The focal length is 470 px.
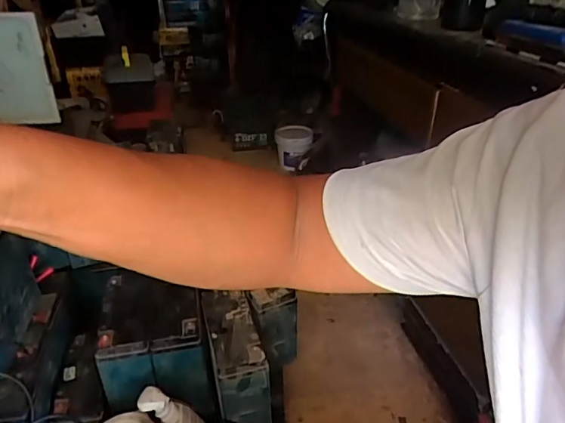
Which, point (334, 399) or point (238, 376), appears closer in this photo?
point (238, 376)

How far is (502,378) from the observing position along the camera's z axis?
0.841 feet

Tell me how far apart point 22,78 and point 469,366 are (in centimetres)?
113.1

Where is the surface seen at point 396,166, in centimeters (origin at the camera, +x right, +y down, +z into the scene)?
(7.4, -2.9, 30.5)

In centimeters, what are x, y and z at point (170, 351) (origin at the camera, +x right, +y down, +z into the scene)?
(-16.6, 20.7, 68.9)

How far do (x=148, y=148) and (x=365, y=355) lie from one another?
28.58 inches

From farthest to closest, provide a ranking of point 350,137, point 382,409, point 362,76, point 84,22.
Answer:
1. point 84,22
2. point 350,137
3. point 362,76
4. point 382,409

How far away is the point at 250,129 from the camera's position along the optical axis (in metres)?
2.282

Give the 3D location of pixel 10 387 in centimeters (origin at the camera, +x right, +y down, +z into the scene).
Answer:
(-37.3, 24.2, 64.0)

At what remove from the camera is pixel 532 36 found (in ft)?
2.076

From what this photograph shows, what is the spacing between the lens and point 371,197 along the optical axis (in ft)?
0.975

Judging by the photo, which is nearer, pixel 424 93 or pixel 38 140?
pixel 38 140

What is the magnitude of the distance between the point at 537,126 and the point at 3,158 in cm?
25.6

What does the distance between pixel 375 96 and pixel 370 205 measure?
86.4 cm

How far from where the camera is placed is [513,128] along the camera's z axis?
25.8 cm

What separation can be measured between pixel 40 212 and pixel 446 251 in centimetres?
22.1

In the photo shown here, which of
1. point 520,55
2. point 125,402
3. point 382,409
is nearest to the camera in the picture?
point 520,55

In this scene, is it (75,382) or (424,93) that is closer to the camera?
(75,382)

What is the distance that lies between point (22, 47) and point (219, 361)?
0.848m

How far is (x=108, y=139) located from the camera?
1413 mm

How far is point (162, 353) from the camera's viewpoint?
2.256 ft

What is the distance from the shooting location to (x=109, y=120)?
1546 mm

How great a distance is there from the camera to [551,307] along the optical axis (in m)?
0.232
